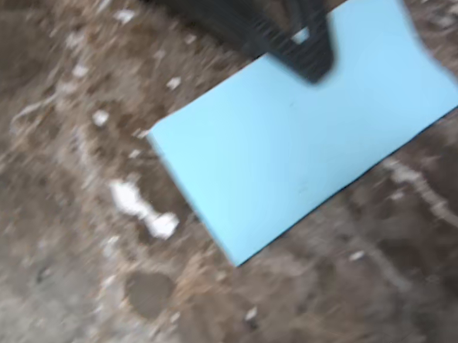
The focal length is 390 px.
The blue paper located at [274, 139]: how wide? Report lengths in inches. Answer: 2.3 inches
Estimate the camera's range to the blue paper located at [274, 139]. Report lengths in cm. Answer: 15.4 centimetres
